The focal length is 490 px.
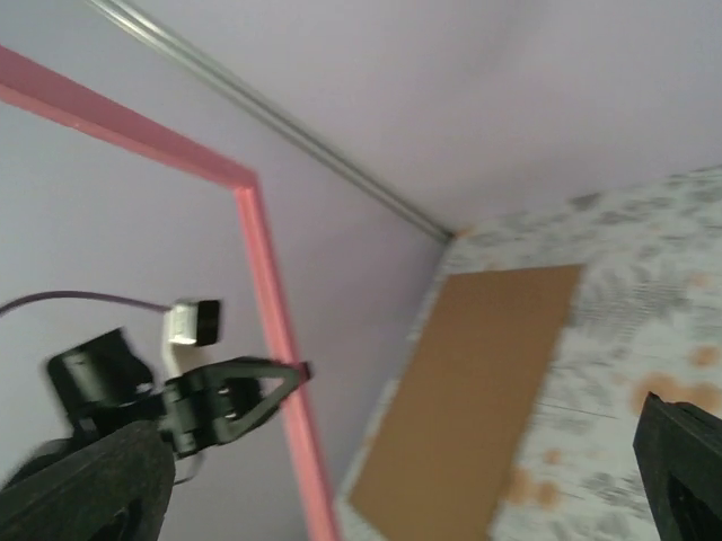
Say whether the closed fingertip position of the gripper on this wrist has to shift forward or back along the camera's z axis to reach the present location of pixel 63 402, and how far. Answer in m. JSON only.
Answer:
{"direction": "forward", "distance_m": 0.334}

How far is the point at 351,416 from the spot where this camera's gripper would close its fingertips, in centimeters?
79.3

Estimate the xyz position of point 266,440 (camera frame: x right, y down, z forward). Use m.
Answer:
(-0.154, 0.279, 0.803)

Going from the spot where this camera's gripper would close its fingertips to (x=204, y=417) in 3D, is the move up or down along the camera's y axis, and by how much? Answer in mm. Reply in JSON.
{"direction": "down", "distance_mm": 88}

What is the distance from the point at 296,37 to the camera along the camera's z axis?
63.1 cm

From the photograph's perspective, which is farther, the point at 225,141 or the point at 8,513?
the point at 225,141

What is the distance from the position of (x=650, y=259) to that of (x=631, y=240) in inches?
1.66

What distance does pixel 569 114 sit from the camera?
1.731ft

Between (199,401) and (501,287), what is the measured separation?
1.489ft

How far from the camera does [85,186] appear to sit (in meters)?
0.715

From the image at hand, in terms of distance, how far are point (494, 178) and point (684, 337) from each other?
365 millimetres

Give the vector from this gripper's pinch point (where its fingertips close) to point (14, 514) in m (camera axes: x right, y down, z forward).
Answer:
(-0.050, -0.005, -0.034)

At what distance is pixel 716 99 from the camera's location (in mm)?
423

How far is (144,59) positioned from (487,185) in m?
0.564

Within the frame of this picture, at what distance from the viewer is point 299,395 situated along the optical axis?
1.335 feet

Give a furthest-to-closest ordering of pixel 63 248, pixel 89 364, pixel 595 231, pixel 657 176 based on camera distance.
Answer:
1. pixel 63 248
2. pixel 595 231
3. pixel 657 176
4. pixel 89 364

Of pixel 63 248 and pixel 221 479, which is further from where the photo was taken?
pixel 221 479

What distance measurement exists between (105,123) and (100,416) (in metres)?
0.285

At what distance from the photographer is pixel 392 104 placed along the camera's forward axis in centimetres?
66.7

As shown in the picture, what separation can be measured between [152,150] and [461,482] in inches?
19.18

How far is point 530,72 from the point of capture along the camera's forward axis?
500 mm

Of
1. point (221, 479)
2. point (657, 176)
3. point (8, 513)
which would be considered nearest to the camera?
point (8, 513)

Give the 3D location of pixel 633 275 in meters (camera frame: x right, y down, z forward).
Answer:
(0.297, 0.006, 0.508)

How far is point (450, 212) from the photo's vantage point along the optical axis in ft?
2.873

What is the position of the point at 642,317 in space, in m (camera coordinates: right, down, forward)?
(0.286, 0.048, 0.473)

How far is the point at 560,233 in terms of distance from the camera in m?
0.649

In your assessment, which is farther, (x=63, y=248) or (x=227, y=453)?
(x=227, y=453)
